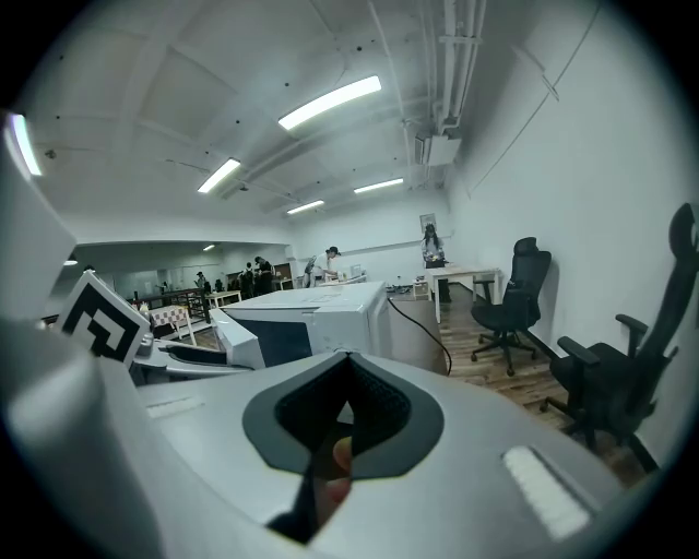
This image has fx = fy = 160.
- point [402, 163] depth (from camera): 3.554 m
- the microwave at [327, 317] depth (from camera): 0.250 m
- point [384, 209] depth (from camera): 4.909 m
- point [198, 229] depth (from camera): 3.079 m
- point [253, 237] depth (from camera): 4.600 m
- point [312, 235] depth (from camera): 5.787 m
